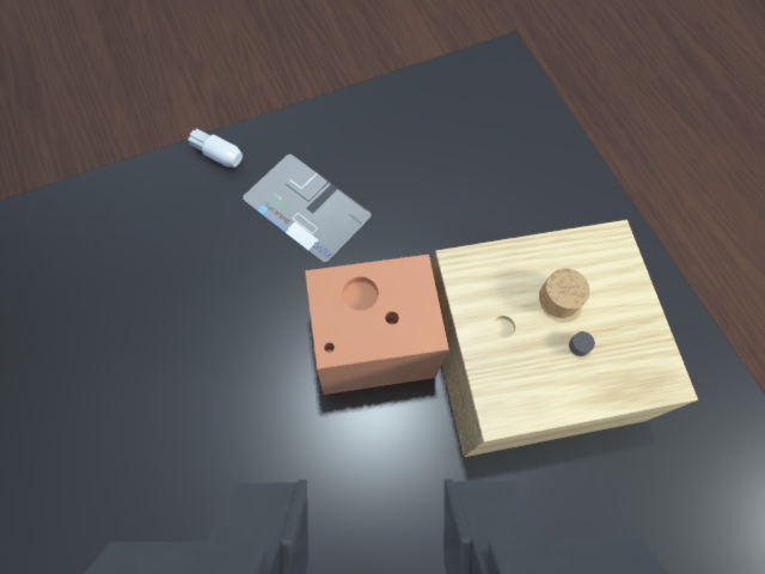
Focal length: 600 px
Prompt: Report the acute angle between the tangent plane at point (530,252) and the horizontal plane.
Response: around 0 degrees

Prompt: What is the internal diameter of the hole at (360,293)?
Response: around 2.2 cm

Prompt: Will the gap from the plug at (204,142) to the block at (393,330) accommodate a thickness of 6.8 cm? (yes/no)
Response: yes

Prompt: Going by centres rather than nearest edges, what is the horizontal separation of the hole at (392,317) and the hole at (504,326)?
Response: around 6.6 cm

